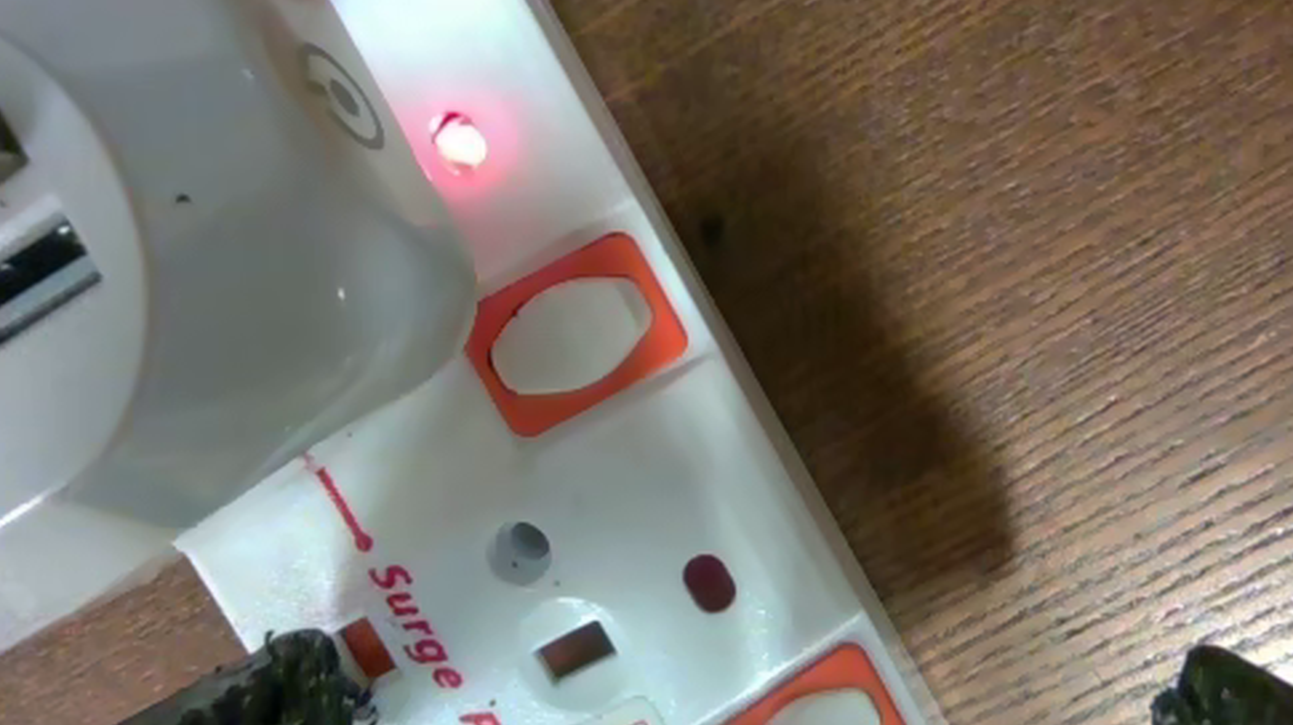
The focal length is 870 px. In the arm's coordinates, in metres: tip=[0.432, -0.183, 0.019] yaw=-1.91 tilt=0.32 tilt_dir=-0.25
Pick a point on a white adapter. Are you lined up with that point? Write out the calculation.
White adapter: pixel (161, 235)
Spot straight below the gripper: (765, 663)
Gap right in the picture ~ -0.046 m
Gap up in the picture ~ 0.046 m
Picture right, in the arm's axes = (cos(yaw), sin(yaw)) = (cos(-1.91), sin(-1.91)) = (-0.333, -0.943)
Picture up, in the arm's axes = (-sin(yaw), cos(yaw)) = (0.943, -0.333)
Move = gap right * picture right + gap up * picture up = -0.046 * (-0.333, -0.943) + 0.046 * (0.943, -0.333) = (0.059, 0.028) m
New position = tip + move = (0.432, -0.183) + (0.059, 0.028) = (0.491, -0.155) m
Length of the move = sqrt(0.059**2 + 0.028**2) = 0.065 m
Lined up (within 0.02 m)? 0.065 >= 0.02, so no
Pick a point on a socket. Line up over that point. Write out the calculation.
Socket: pixel (619, 489)
Spot straight below the gripper: (765, 663)
Gap right in the picture ~ -0.017 m
Gap up in the picture ~ 0.019 m
Picture right, in the arm's axes = (cos(yaw), sin(yaw)) = (cos(-1.91), sin(-1.91)) = (-0.333, -0.943)
Picture up, in the arm's axes = (-sin(yaw), cos(yaw)) = (0.943, -0.333)
Move = gap right * picture right + gap up * picture up = -0.017 * (-0.333, -0.943) + 0.019 * (0.943, -0.333) = (0.024, 0.010) m
New position = tip + move = (0.432, -0.183) + (0.024, 0.010) = (0.456, -0.173) m
Length of the move = sqrt(0.024**2 + 0.010**2) = 0.026 m
Lined up before moving (within 0.02 m)? 0.026 >= 0.02, so no
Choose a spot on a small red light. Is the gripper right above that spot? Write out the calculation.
Small red light: pixel (462, 142)
Spot straight below the gripper: (765, 663)
Gap right in the picture ~ -0.033 m
Gap up in the picture ~ 0.058 m
Picture right, in the arm's axes = (cos(yaw), sin(yaw)) = (cos(-1.91), sin(-1.91)) = (-0.333, -0.943)
Picture up, in the arm's axes = (-sin(yaw), cos(yaw)) = (0.943, -0.333)
Move = gap right * picture right + gap up * picture up = -0.033 * (-0.333, -0.943) + 0.058 * (0.943, -0.333) = (0.066, 0.012) m
New position = tip + move = (0.432, -0.183) + (0.066, 0.012) = (0.498, -0.171) m
Length of the move = sqrt(0.066**2 + 0.012**2) = 0.067 m
Lined up (within 0.02 m)? 0.067 >= 0.02, so no
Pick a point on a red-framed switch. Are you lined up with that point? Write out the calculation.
Red-framed switch: pixel (574, 334)
Spot straight below the gripper: (765, 663)
Gap right in the picture ~ -0.022 m
Gap up in the picture ~ 0.037 m
Picture right, in the arm's axes = (cos(yaw), sin(yaw)) = (cos(-1.91), sin(-1.91)) = (-0.333, -0.943)
Picture up, in the arm's axes = (-sin(yaw), cos(yaw)) = (0.943, -0.333)
Move = gap right * picture right + gap up * picture up = -0.022 * (-0.333, -0.943) + 0.037 * (0.943, -0.333) = (0.042, 0.008) m
New position = tip + move = (0.432, -0.183) + (0.042, 0.008) = (0.474, -0.175) m
Length of the move = sqrt(0.042**2 + 0.008**2) = 0.043 m
Lined up (within 0.02 m)? 0.043 >= 0.02, so no
